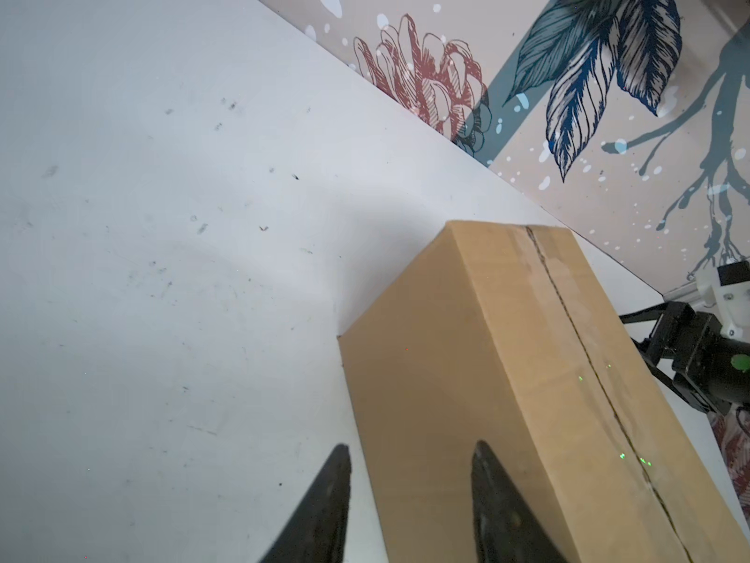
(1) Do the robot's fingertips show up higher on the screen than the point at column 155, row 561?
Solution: Yes.
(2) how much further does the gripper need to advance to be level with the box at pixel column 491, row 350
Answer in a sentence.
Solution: Looking down the gripper's axis, the fingertips are behind the box at pixel column 491, row 350 by 5.3 centimeters.
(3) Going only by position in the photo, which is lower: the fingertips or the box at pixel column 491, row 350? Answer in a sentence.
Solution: The fingertips are lower in the photo.
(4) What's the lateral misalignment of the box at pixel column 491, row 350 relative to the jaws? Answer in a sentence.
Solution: In the left-right direction, the box at pixel column 491, row 350 is displaced from the claw by 3.9 centimeters to the right.
